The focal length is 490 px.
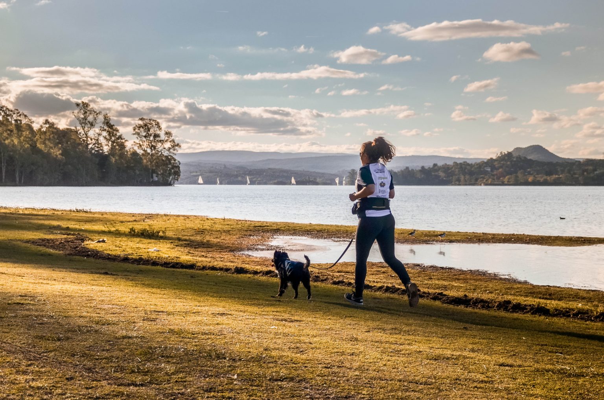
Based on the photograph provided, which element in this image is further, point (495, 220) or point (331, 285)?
point (495, 220)

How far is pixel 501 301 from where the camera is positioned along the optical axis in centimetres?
1298

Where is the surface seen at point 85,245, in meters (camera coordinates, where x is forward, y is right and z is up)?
(24.36, -10.77, -2.27)

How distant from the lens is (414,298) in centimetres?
980

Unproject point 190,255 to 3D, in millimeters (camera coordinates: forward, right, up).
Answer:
(24047, -5467, -2738)

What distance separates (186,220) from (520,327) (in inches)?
1701

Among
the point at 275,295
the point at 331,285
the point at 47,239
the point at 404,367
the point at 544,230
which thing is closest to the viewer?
the point at 404,367

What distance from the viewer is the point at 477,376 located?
5.81 m

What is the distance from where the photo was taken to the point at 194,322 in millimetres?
7777

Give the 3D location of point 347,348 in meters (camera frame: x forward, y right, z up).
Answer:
(6.76, 0.63, -2.05)

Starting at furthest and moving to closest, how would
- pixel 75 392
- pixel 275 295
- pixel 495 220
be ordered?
pixel 495 220
pixel 275 295
pixel 75 392

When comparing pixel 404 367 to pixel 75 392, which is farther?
pixel 404 367

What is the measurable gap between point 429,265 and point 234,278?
12.2m

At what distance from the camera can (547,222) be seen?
5988 cm

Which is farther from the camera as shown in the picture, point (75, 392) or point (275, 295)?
point (275, 295)

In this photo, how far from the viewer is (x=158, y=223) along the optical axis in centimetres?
4516

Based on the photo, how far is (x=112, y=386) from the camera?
4.83 metres

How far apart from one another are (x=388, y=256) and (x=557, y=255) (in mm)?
23371

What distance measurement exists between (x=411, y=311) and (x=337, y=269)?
10.4 m

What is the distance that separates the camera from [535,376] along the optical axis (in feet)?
19.6

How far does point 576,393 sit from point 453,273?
1691 cm

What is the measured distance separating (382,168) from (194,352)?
492 centimetres

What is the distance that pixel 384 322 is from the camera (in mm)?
9250
